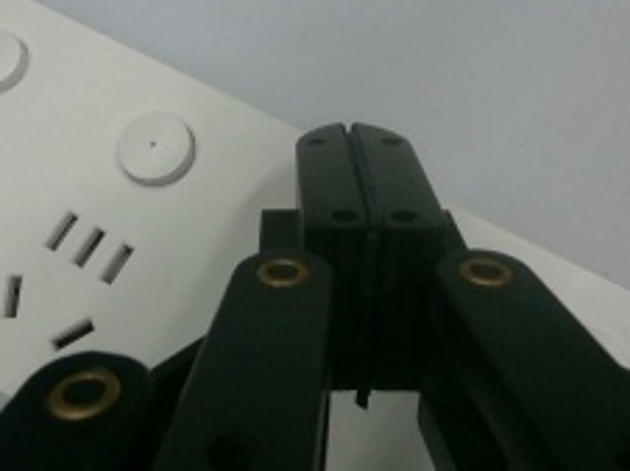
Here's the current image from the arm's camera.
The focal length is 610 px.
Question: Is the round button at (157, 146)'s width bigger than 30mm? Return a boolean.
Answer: False

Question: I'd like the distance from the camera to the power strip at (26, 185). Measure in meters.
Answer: 0.117m.

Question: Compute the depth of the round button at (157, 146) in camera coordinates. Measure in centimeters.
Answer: 11.6cm.

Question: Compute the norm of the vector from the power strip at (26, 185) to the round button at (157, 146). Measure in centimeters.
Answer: 2.7cm.

